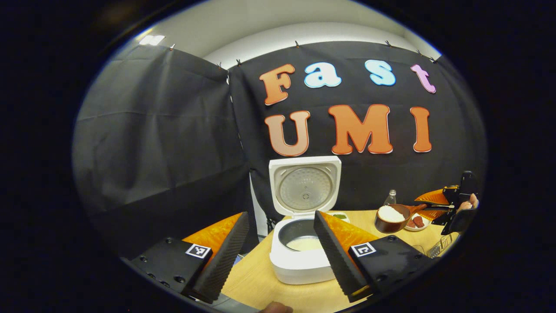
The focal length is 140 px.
Question: Tell me which of the surface at x=252, y=102 and the surface at x=391, y=159 is more distant from the lens.
[A] the surface at x=252, y=102
[B] the surface at x=391, y=159
Answer: A

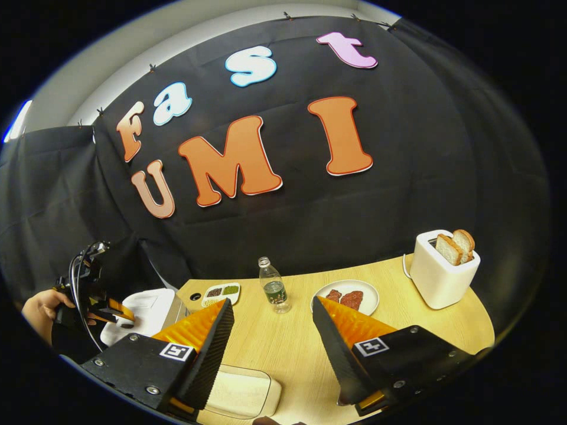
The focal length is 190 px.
Question: Tell me which of the bottle located at x=275, y=286 and the small dish located at x=222, y=292 is more distant from the lens.
[A] the small dish
[B] the bottle
Answer: A

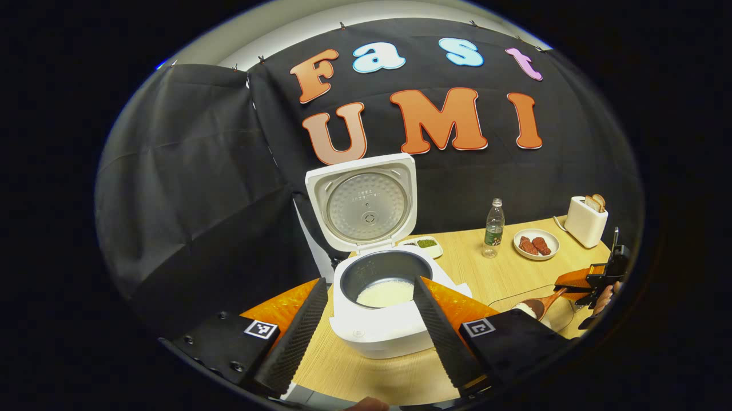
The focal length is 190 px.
Question: Tell me which of the surface at x=297, y=222 and the surface at x=250, y=186 is more distant from the lens.
[A] the surface at x=250, y=186
[B] the surface at x=297, y=222
Answer: B

